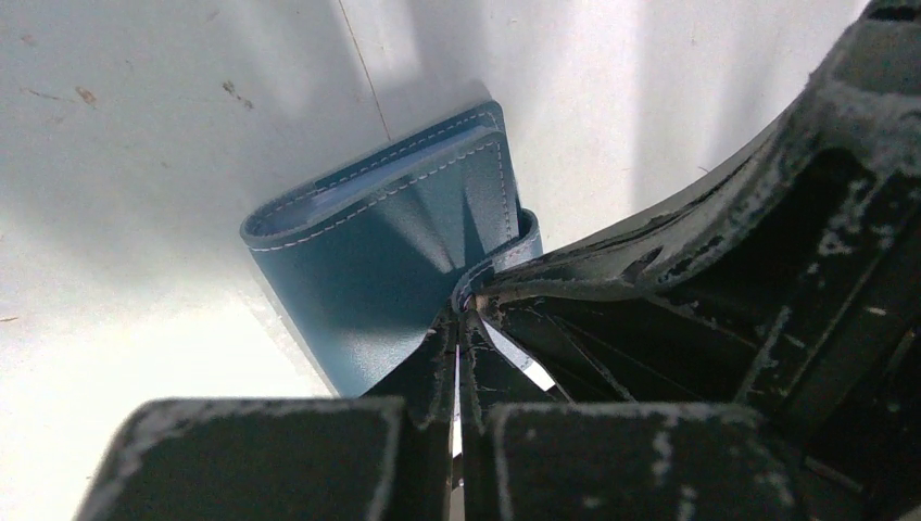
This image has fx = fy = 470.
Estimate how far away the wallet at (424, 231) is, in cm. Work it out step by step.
Real span ~ 7.4 cm
Edge pixels: (289, 313), (514, 177)
Apparent span = sqrt((514 - 289)**2 + (313 - 177)**2) = 263 px
Distance = focal length * real span / apparent span = 470 * 7.4 / 263 = 13.2 cm
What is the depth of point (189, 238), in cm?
11.1
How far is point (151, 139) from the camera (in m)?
0.097
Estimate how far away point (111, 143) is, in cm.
9.4
